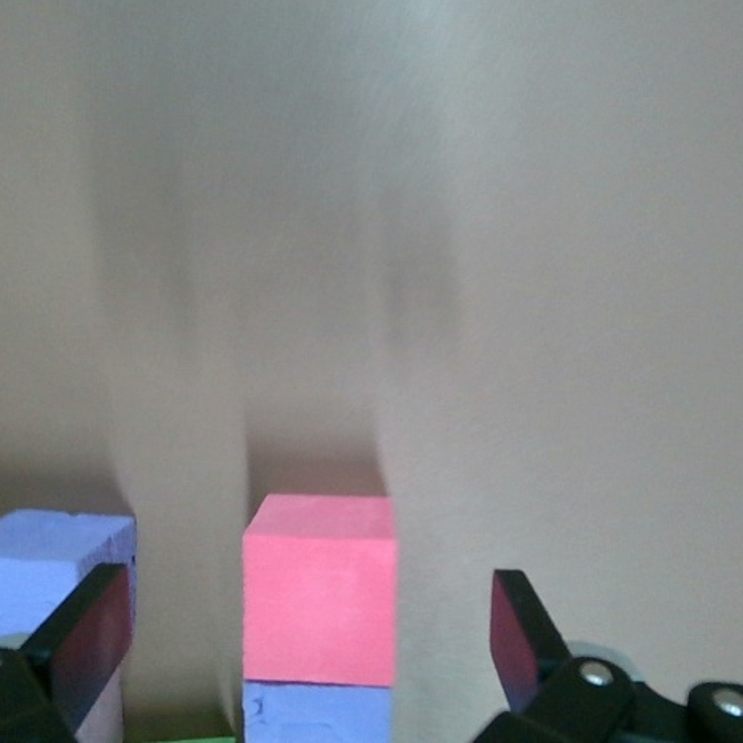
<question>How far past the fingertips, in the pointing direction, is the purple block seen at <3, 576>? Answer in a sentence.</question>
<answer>The forward distance from the fingertips along the gripper's pointing direction to the purple block seen at <3, 576> is 7.6 centimeters.</answer>
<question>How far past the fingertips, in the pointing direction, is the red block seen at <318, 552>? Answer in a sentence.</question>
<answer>The forward distance from the fingertips along the gripper's pointing direction to the red block seen at <318, 552> is 6.8 centimeters.</answer>
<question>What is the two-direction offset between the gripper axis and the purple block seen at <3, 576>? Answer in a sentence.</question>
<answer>To center the purple block seen at <3, 576> on the tool axis, the gripper moves 12.7 centimeters to the left and 2.7 centimeters down.</answer>
